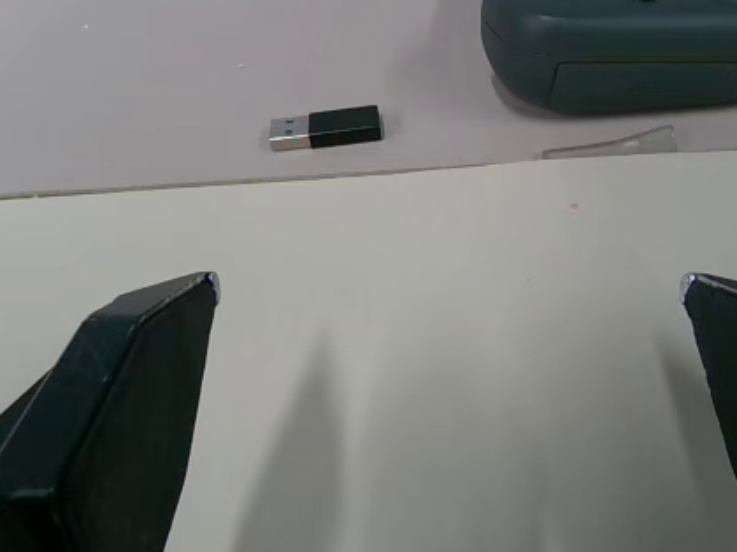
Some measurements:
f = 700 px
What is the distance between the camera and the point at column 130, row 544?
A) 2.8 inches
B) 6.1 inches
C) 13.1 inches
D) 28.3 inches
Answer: A
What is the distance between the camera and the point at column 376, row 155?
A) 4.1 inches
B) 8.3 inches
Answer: B
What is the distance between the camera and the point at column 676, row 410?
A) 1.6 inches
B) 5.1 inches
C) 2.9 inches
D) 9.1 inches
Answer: B
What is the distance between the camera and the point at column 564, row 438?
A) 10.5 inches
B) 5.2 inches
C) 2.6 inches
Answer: B
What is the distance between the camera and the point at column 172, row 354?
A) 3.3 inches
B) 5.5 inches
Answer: A
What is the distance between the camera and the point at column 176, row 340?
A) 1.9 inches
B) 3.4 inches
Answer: B
